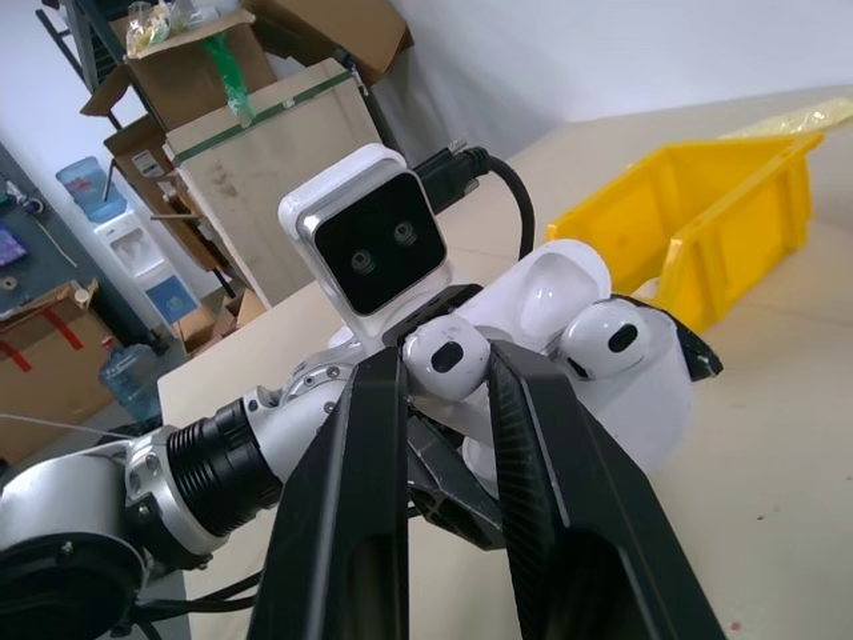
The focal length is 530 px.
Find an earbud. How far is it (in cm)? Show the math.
Position in the image: (605, 340)
Edge pixels: (586, 308), (618, 372)
Size in pixels = sqrt((618 - 586)^2 + (372 - 308)^2) = 72 px
Real size: about 1.8 cm
Depth = focal length * real size / size in pixels = 530 * 1.8 / 72 = 13.2 cm
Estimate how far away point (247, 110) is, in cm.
112.2
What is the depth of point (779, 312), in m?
0.339
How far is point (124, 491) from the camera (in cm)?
23.2
